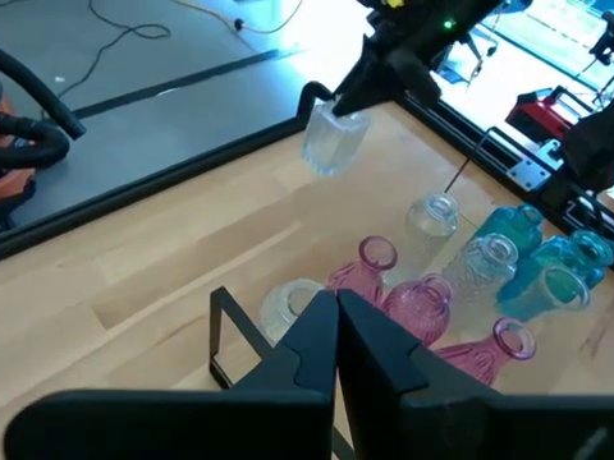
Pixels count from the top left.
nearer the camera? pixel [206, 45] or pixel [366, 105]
Pixel [366, 105].
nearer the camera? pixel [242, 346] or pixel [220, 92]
Pixel [242, 346].
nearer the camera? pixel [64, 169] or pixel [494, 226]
Pixel [494, 226].
